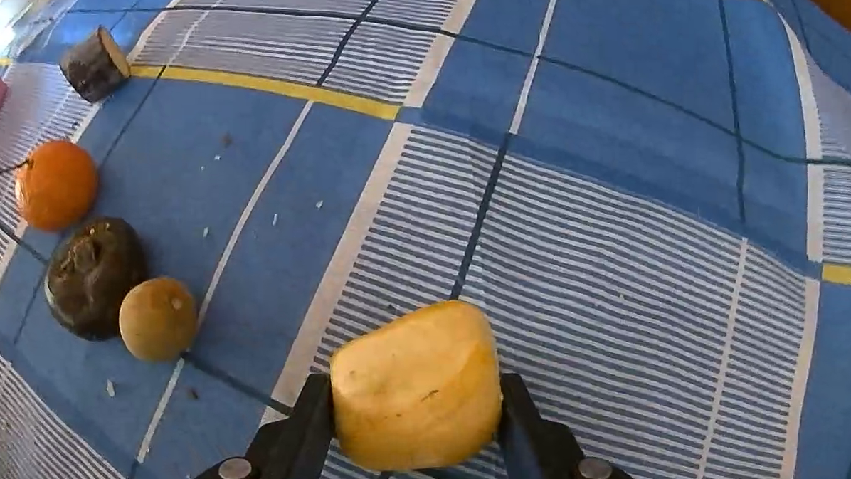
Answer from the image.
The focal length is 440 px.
Prompt: I'm about to grab the small yellow fruit at 415,389. How wide is it?
1: 41 millimetres
2: 119 millimetres
3: 70 millimetres
4: 24 millimetres
Response: 1

